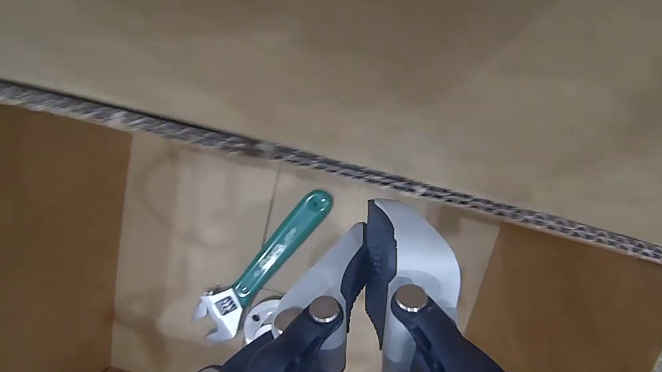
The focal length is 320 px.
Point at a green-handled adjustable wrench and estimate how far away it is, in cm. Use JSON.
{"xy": [225, 303], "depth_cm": 25.5}
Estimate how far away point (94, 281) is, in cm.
24.1
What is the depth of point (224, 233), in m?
0.253
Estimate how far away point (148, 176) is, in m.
0.244
